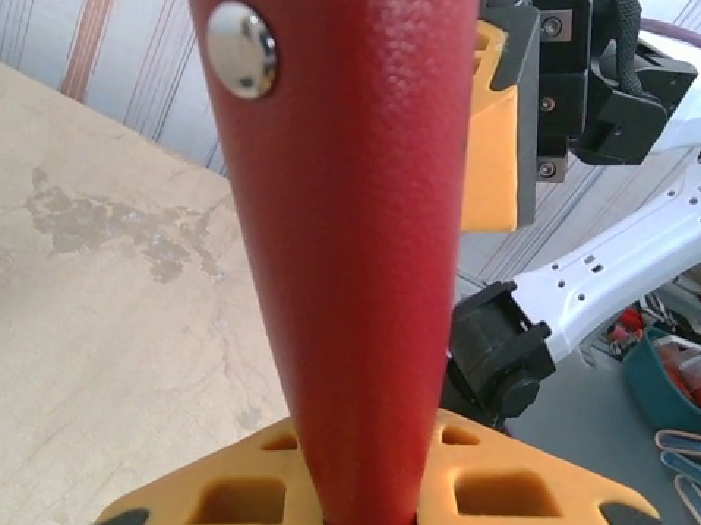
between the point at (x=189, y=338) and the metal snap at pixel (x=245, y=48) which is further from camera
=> the point at (x=189, y=338)
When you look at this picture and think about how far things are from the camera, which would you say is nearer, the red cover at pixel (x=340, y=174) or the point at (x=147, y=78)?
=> the red cover at pixel (x=340, y=174)
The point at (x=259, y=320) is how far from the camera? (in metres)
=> about 0.534m
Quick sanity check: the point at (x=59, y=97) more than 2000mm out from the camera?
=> no
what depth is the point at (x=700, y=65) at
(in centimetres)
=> about 32.0cm
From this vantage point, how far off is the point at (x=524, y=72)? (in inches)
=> about 5.1in
